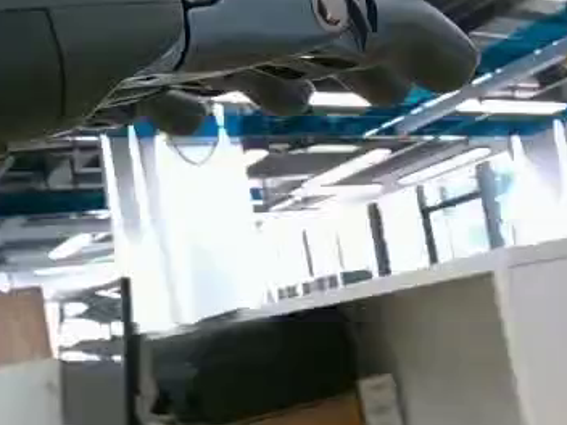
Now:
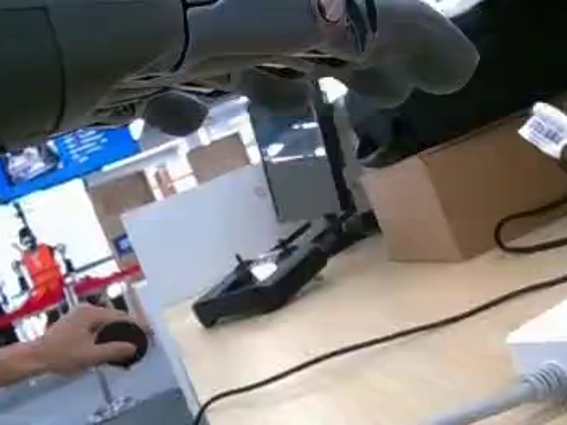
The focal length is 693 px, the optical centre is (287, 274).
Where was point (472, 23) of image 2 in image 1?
[267, 330]
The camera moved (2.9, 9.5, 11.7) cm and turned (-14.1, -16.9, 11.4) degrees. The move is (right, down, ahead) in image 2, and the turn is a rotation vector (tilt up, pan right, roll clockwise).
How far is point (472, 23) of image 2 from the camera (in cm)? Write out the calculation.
Same point in image 1: (267, 330)
Lens distortion: small
With the camera's turn undone = (267, 330) rotated by (14.1, 16.9, -11.4) degrees = (471, 139)
Shift in y = 139 - 23 = 116 px
Pixels from centre = 139 - 274 = -135 px
Depth = (focal length × move down - pixels from centre × move ahead) / shift = (693 × 9.5 - (-135) × 11.7) / 116 = (6583.5 - (-1579.5)) / 116 = 8163 / 116 = 70.4 cm
